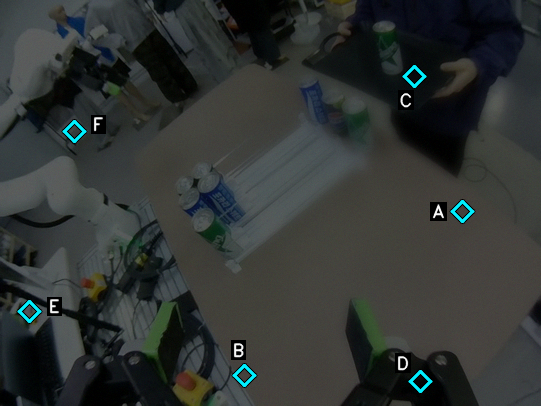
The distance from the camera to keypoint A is 520 millimeters.
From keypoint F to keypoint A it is 5288 millimeters.
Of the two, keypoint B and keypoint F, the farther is keypoint F.
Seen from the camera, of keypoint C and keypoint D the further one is keypoint C.
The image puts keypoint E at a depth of 1058 millimeters.
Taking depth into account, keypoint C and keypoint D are 631 millimeters apart.
